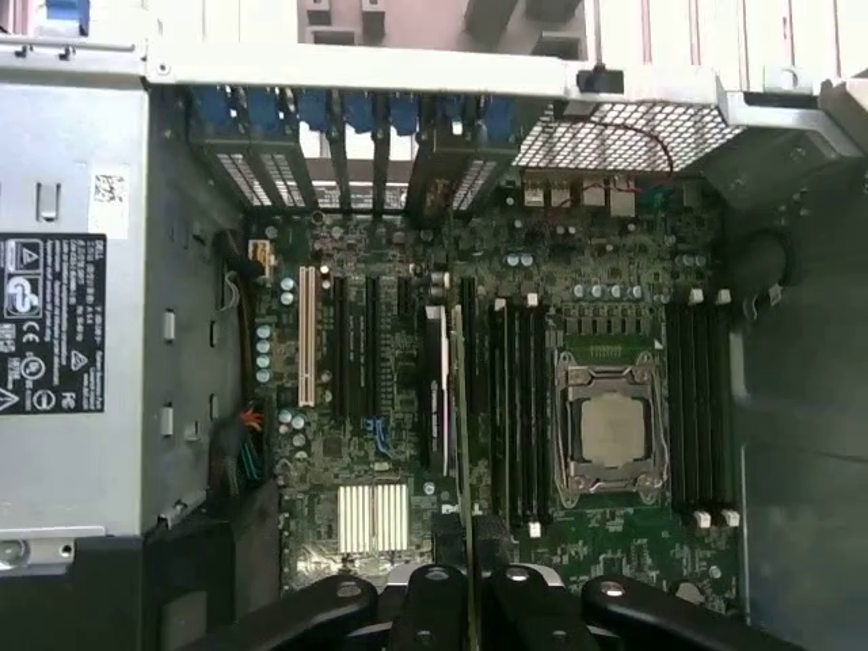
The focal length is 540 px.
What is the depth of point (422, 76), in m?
0.20
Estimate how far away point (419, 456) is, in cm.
34.5
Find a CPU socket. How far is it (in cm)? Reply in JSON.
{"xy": [606, 431], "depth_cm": 35.2}
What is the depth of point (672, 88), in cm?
21.5
